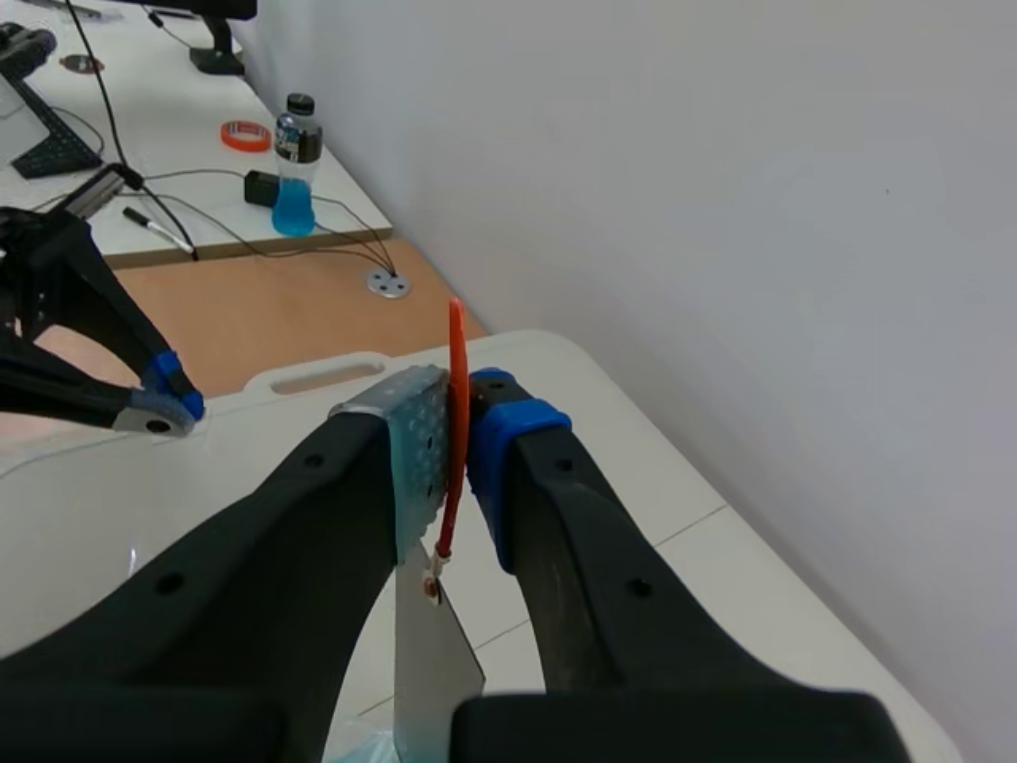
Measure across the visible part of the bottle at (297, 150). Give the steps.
Actual size ≈ 22.8 cm
Edges: (295, 236), (300, 94)
Size in pixels = √((300 - 295)² + (236 - 94)²) = 142 px
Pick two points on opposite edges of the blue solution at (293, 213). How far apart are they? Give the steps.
Actual size ≈ 9.3 cm
Edges: (293, 178), (293, 236)
Size in pixels = 236 - 178 = 58 px
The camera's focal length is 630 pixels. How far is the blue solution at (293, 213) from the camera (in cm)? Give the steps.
Distance from the camera = focal length × actual size / size in pixels = 630 × 9.3 / 58 = 101.0 cm
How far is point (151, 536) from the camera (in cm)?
40.3
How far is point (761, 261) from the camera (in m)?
0.62
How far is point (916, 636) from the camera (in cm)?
58.3
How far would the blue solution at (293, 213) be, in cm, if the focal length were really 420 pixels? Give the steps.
Distance from the camera = focal length × actual size / size in pixels = 420 × 9.3 / 58 = 67.3 cm
